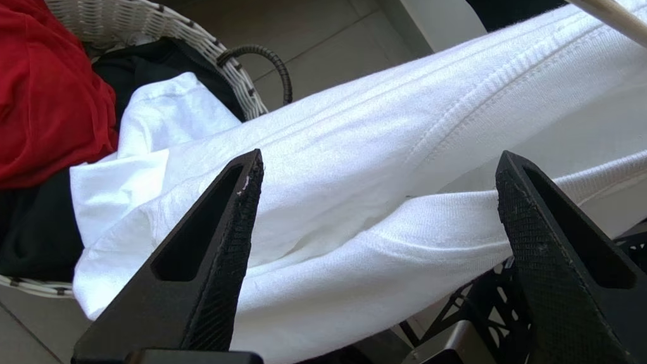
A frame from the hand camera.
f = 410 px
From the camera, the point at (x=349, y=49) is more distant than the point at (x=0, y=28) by 90.3 centimeters.
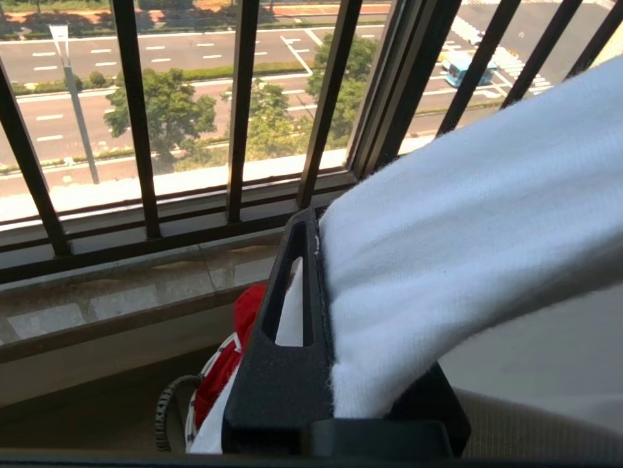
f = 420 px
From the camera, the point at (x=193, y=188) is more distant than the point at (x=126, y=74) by 17.0 centimeters.
